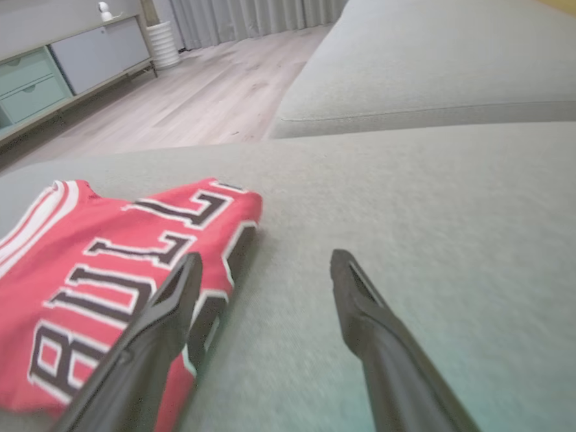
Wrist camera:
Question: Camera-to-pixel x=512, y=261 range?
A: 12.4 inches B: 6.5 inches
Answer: B: 6.5 inches

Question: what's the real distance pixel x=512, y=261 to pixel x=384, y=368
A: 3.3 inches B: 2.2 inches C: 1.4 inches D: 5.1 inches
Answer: D: 5.1 inches

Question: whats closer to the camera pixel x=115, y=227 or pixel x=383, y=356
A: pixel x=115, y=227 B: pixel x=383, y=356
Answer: B: pixel x=383, y=356

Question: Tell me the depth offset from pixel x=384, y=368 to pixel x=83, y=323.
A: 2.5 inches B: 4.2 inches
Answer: A: 2.5 inches

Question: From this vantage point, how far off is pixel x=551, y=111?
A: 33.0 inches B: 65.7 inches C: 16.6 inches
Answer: C: 16.6 inches

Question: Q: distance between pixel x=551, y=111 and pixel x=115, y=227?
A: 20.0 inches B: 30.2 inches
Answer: A: 20.0 inches

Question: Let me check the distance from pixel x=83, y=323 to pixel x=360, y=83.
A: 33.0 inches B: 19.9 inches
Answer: B: 19.9 inches

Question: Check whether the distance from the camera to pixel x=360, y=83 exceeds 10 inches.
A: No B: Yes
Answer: B: Yes

